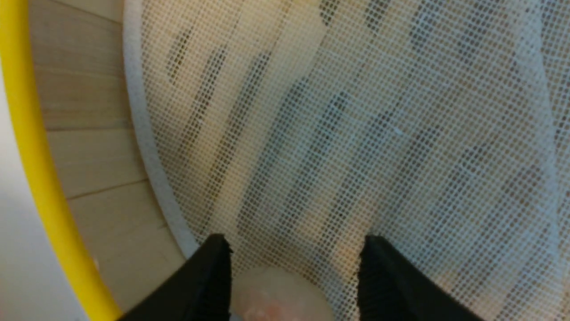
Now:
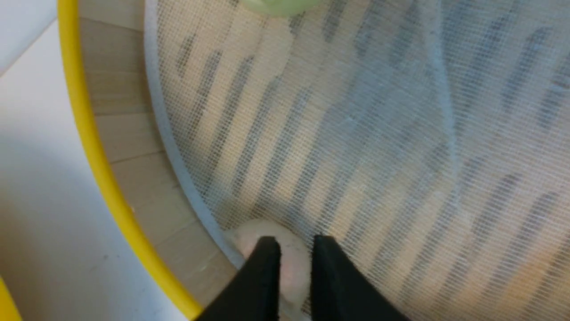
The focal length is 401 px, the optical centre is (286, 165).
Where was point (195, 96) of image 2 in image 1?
[189, 102]
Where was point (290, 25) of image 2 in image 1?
[320, 6]
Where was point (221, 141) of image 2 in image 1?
[223, 162]
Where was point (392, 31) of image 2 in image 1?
[463, 11]
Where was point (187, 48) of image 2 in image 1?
[180, 38]
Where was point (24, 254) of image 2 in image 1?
out of view
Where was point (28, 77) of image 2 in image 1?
out of view
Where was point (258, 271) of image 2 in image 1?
on the gripper
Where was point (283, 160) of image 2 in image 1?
[305, 187]
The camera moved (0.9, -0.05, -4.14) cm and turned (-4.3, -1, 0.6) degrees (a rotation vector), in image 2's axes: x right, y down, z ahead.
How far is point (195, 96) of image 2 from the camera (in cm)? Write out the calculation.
Same point in image 1: (189, 102)
Lens distortion: small
Corrected for the turn = (189, 102) rotated by (4.3, 1, -0.6) degrees = (194, 72)
Shift in y = 72 − 96 = -24 px
Pixels from centre = 72 − 165 = -93 px
Depth = (focal length × move down − pixels from centre × move ahead) ÷ shift = (401 × (-0.05) − (-93) × (-4.14)) ÷ (-24) = (-20.05 − 385.02) ÷ (-24) = -405.07 ÷ (-24) = 16.9 cm
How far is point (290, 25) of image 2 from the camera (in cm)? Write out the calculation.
Same point in image 1: (320, 6)
Lens distortion: small
Corrected for the turn = (320, 6) rotated by (4.3, 1, -0.6) degrees = (326, -31)
Shift in y = -31 − 25 = -56 px
Pixels from centre = -31 − 165 = -196 px
Depth = (focal length × move down − pixels from centre × move ahead) ÷ shift = (401 × (-0.05) − (-196) × (-4.14)) ÷ (-56) = (-20.05 − 811.44) ÷ (-56) = -831.49 ÷ (-56) = 14.8 cm
